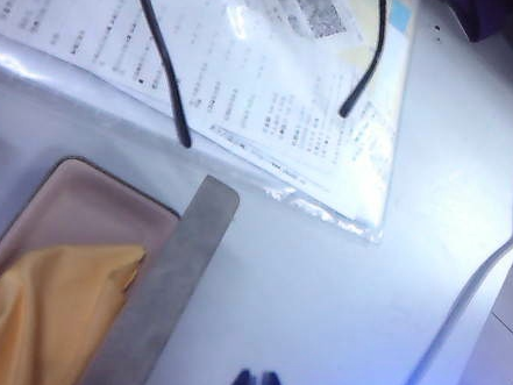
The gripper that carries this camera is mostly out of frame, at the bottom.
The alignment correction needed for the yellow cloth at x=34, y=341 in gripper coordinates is 10.7 cm to the left and 9.3 cm down.
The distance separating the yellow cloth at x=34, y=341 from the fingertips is 16.9 cm.
